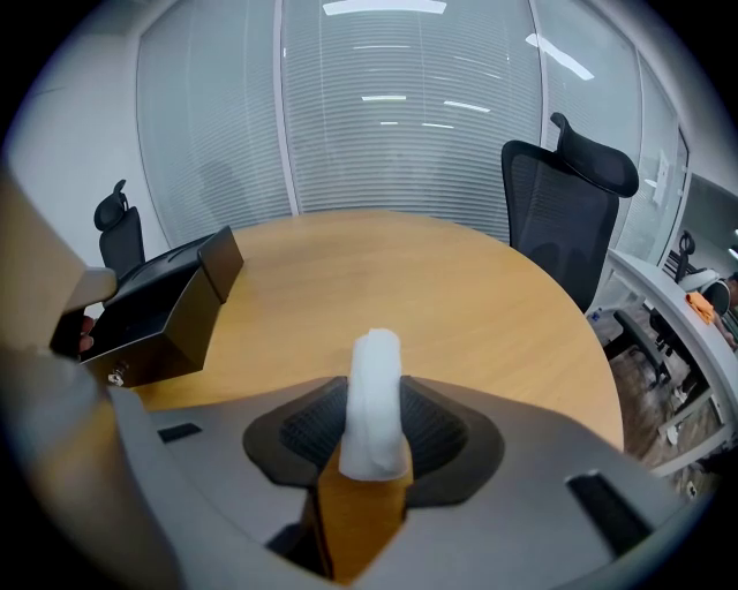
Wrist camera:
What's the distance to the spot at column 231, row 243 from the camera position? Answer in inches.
about 10.1 inches
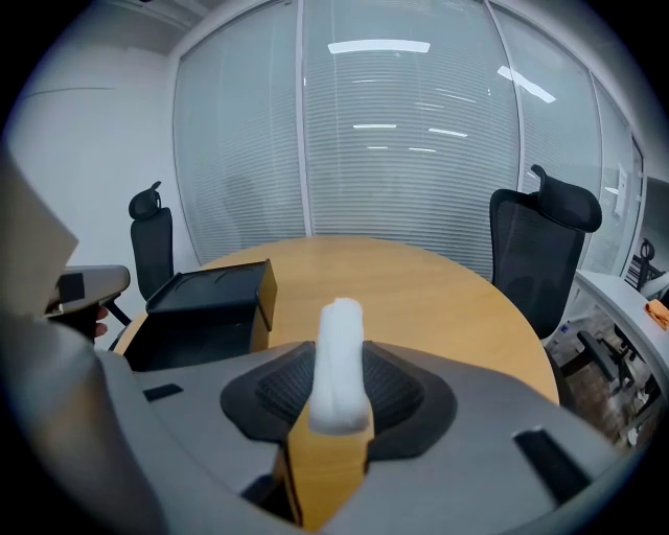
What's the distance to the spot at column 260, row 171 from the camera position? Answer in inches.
about 28.0 inches
